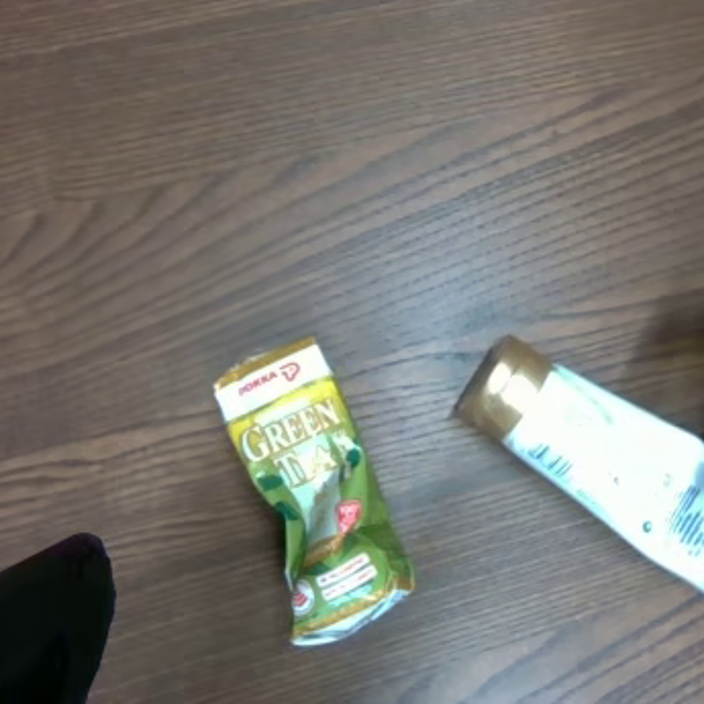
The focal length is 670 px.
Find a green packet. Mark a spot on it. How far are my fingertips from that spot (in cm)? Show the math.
Where the fingertips would meet: at (441, 573), depth ≈ 9.5 cm
Green packet: at (288, 419), depth ≈ 30.2 cm
Forward = object depth - fingertip depth = 30.2 - 9.5 = 20.7 cm
Right of the fingertips ≈ -7.1 cm
Down from the fingertips ≈ 0.3 cm
Total distance = √(forward² + right² + down²) = √(20.7² + (-7.1)² + 0.3²) = 21.9 cm
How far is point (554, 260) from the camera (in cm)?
37.7
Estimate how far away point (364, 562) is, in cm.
28.4
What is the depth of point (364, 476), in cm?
30.2
